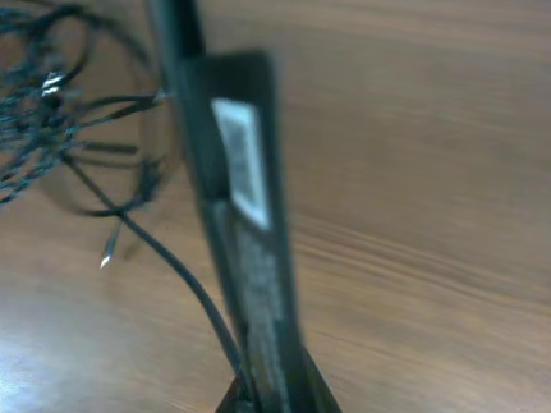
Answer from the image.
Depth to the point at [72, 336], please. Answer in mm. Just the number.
419
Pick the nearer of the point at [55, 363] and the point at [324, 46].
point at [55, 363]
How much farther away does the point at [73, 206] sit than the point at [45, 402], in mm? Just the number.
66
